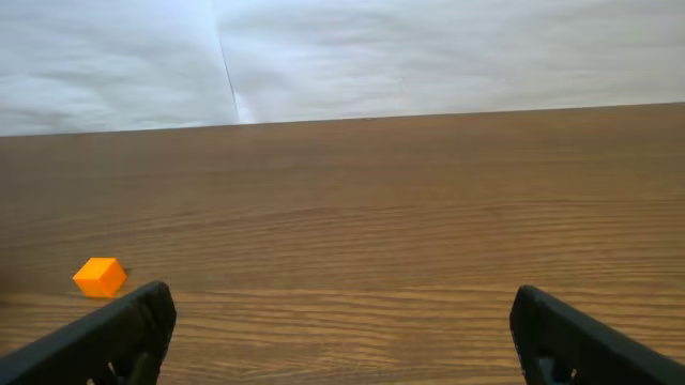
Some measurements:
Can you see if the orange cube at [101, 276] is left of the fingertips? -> yes
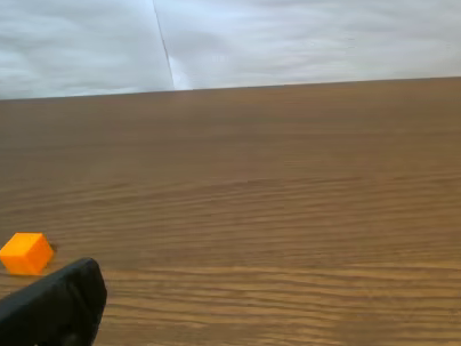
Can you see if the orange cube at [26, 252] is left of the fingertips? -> yes
